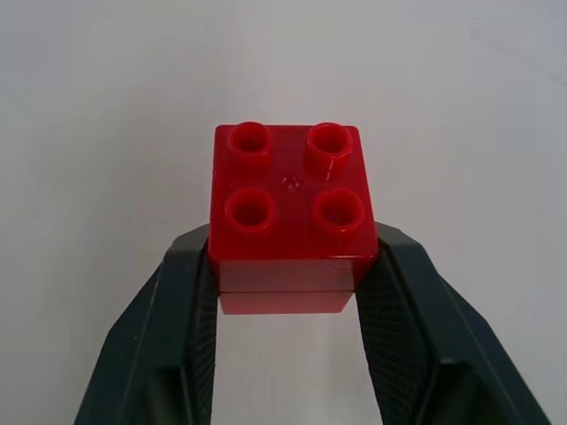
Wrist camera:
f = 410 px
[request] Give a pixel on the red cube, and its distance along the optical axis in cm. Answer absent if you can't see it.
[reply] (x=289, y=213), 7.8 centimetres
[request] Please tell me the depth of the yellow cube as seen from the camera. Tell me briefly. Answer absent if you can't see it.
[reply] absent
